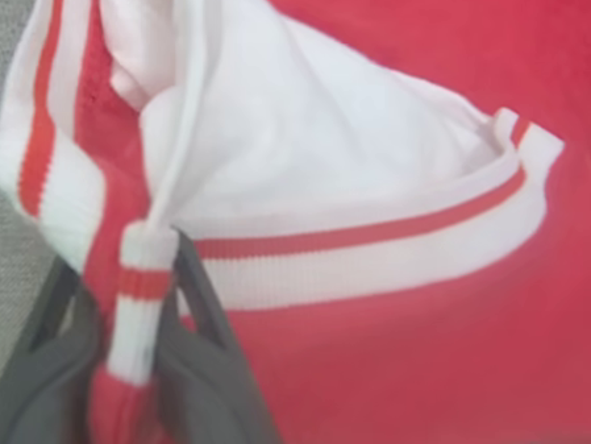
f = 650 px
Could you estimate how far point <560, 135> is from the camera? 198 millimetres.
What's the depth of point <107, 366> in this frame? 77 millimetres.
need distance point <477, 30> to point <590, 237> 74 millimetres.
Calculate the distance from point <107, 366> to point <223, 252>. 38 millimetres.
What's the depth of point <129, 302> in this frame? 80 millimetres.
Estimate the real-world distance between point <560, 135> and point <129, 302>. 154 millimetres.
